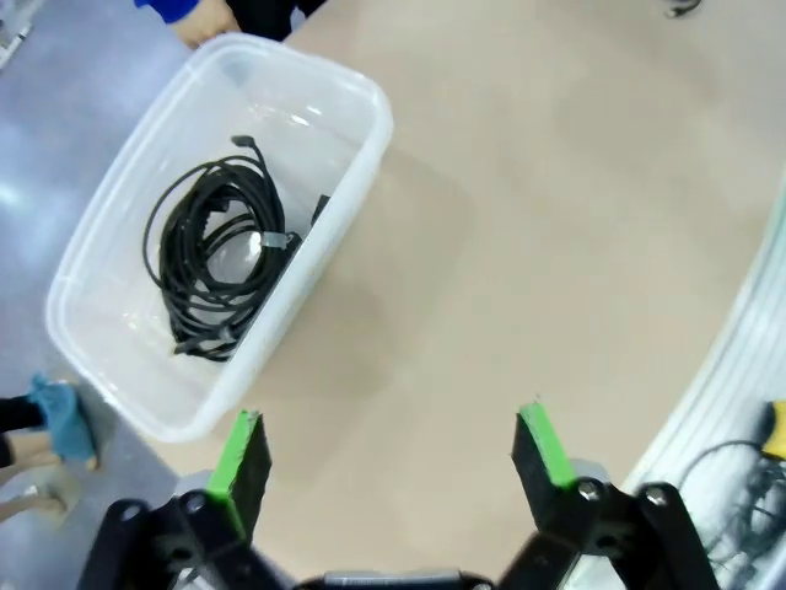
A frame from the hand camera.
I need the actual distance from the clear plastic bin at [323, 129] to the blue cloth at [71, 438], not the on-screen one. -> 151.5 cm
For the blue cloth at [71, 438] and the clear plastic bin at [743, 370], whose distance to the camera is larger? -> The blue cloth
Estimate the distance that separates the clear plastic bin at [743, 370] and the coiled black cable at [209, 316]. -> 72.0 cm
